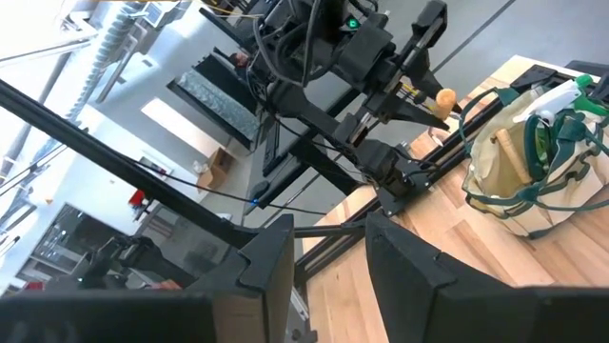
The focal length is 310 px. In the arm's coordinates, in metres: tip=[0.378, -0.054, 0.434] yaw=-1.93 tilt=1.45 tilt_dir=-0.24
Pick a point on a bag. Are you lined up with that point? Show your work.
Bag: pixel (531, 203)
Spot straight below the gripper: below the image
Error right in the image ≈ 0.086 m
Error up in the image ≈ 0.241 m
Image right, in the arm's axes = (cos(yaw), sin(yaw)) = (cos(-1.93), sin(-1.93)) = (-0.352, -0.936)
Image up, in the arm's axes = (-sin(yaw), cos(yaw)) = (0.936, -0.352)
Move = error right × image right + error up × image up = 0.086 × (-0.352, -0.936) + 0.241 × (0.936, -0.352) = (0.195, -0.165) m
New position = tip + move = (0.378, -0.054) + (0.195, -0.165) = (0.573, -0.219) m
Length of the move = √(0.195² + (-0.165)²) = 0.255 m
Lined up (within 0.02 m)? 0.255 ≥ 0.02, so no
